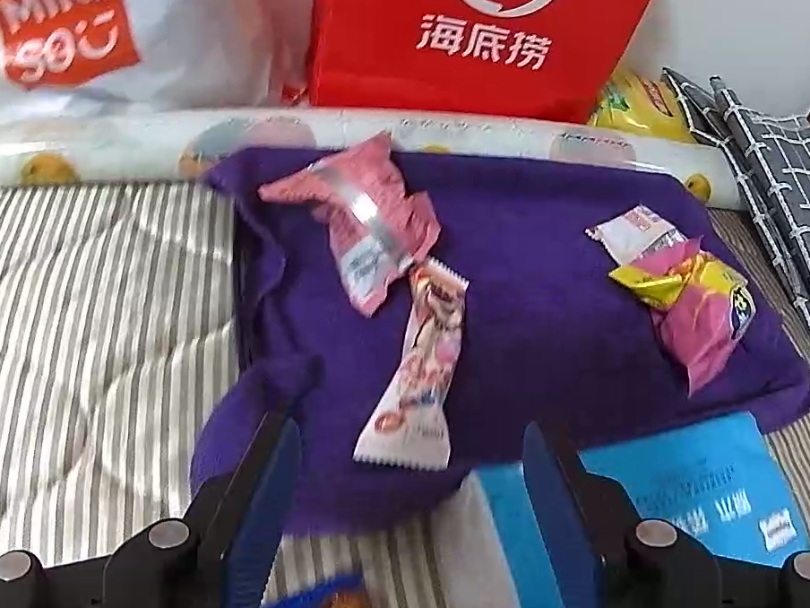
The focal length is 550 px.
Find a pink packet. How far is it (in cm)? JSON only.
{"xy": [383, 229], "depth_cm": 27.3}
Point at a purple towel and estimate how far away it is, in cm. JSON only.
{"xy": [557, 346], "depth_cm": 30.2}
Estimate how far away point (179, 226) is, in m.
0.31
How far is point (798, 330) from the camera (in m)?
0.38
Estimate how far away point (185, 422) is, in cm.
23.0
